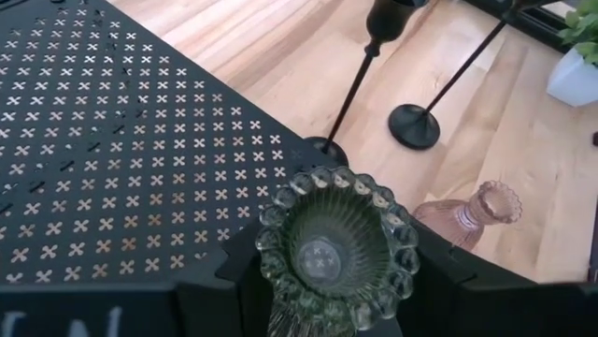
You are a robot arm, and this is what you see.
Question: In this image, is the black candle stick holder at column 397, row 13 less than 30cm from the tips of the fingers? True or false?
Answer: true

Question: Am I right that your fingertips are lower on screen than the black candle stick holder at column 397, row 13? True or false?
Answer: true

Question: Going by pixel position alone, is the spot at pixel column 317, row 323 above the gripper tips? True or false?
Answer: false

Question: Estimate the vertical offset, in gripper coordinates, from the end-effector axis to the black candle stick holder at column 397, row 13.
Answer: up 8.1cm

